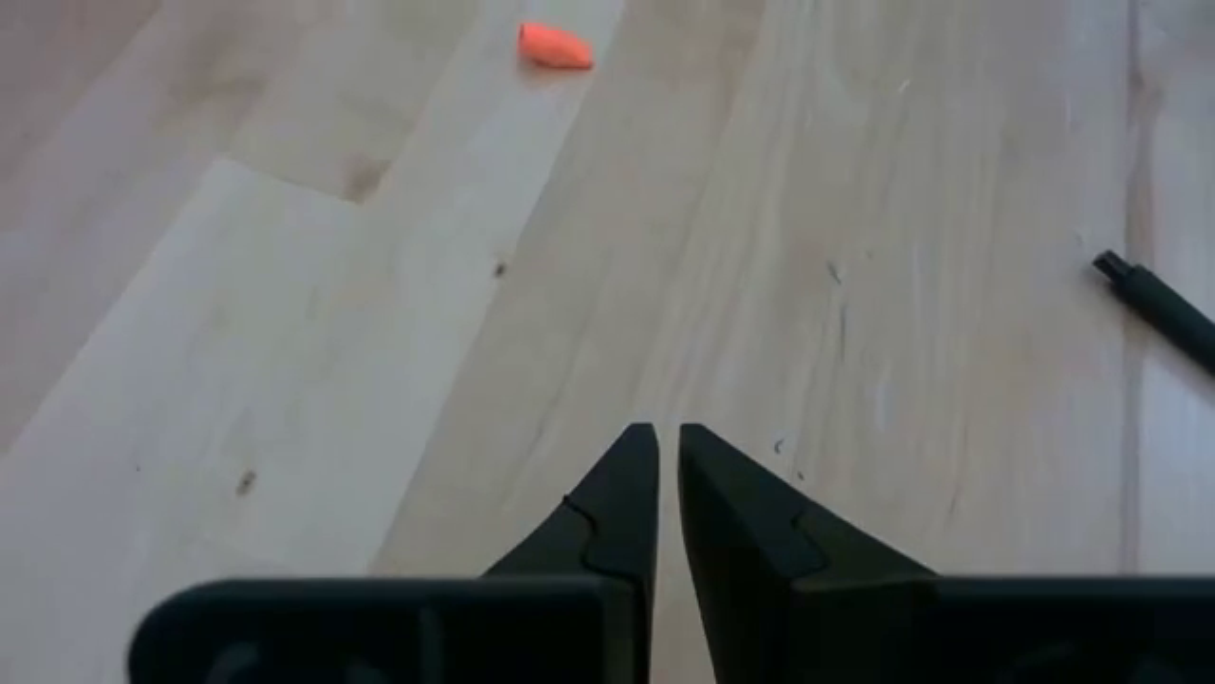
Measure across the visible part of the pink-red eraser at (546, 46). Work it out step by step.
Actual size ~ 2.5 cm
Opposite edges: (517, 43), (592, 52)
Size in the image = sqrt((592 - 517)**2 + (52 - 43)**2) = 76 px
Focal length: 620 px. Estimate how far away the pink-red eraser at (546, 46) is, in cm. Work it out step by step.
Distance = focal length * actual size / size in the image = 620 * 2.5 / 76 = 20.4 cm
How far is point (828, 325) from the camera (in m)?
0.182
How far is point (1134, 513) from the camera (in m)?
0.171
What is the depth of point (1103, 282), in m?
0.197
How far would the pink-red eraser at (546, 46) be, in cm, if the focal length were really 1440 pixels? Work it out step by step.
Distance = focal length * actual size / size in the image = 1440 * 2.5 / 76 = 47.4 cm
